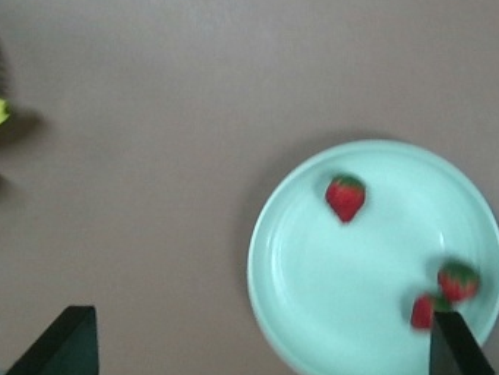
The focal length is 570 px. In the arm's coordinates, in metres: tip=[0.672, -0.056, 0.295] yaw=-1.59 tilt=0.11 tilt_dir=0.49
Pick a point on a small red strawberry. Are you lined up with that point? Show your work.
Small red strawberry: at (346, 194)
Spot straight below the gripper: (307, 206)
Error right in the image: about 0.031 m
Error up in the image: about 0.012 m
Image right, in the arm's axes = (cos(yaw), sin(yaw)) = (cos(-1.59), sin(-1.59)) = (-0.019, -1.000)
Image up, in the arm's axes = (-sin(yaw), cos(yaw)) = (1.000, -0.019)
Move = error right * image right + error up * image up = 0.031 * (-0.019, -1.000) + 0.012 * (1.000, -0.019) = (0.011, -0.031) m
Target = tip + move = (0.672, -0.056) + (0.011, -0.031) = (0.683, -0.087) m
Length of the move = sqrt(0.011^2 + (-0.031)^2) = 0.033 m
Lined up (within 0.02 m)? 0.033 >= 0.02, so no
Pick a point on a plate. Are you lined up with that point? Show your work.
Plate: at (332, 286)
Spot straight below the gripper: (307, 206)
Error right in the image: about 0.018 m
Error up in the image: about -0.066 m
Image right, in the arm's axes = (cos(yaw), sin(yaw)) = (cos(-1.59), sin(-1.59)) = (-0.019, -1.000)
Image up, in the arm's axes = (-sin(yaw), cos(yaw)) = (1.000, -0.019)
Move = error right * image right + error up * image up = 0.018 * (-0.019, -1.000) + (-0.066) * (1.000, -0.019) = (-0.066, -0.017) m
Target = tip + move = (0.672, -0.056) + (-0.066, -0.017) = (0.606, -0.073) m
Length of the move = sqrt((-0.066)^2 + (-0.017)^2) = 0.068 m
Lined up (within 0.02 m)? 0.068 >= 0.02, so no
